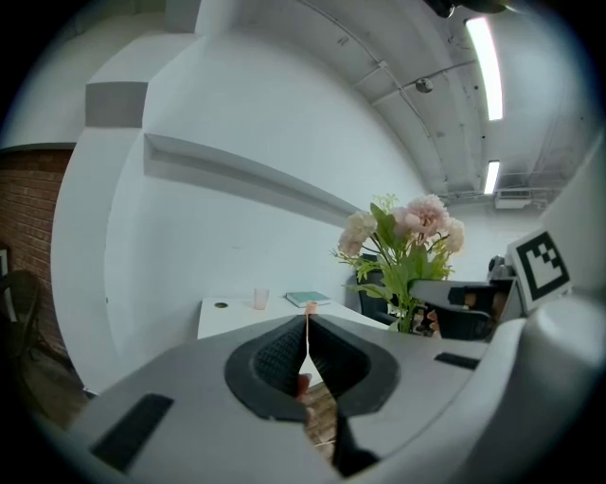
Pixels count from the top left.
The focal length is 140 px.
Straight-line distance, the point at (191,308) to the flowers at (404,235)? approximately 930 mm
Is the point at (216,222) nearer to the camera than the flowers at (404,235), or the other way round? the flowers at (404,235)
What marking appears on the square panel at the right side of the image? The panel bears a black-and-white square fiducial marker with a blocky pattern.
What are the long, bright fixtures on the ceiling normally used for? Lighting the room
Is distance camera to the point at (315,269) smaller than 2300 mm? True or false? true
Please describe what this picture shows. A wide-angle view from a gripper shows a white-walled room with a white table holding a pink cup and a book-like item, alongside a bunch of pale flowers with green leaves.
